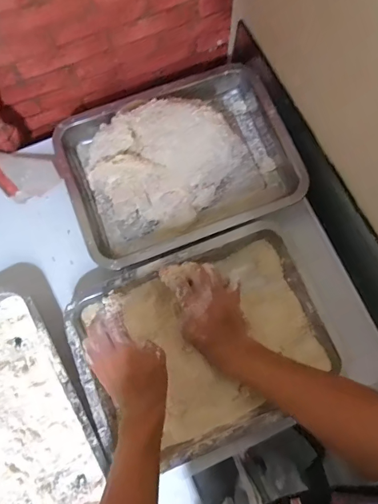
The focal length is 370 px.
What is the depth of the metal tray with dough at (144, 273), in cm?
52.6
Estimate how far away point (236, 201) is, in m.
0.498
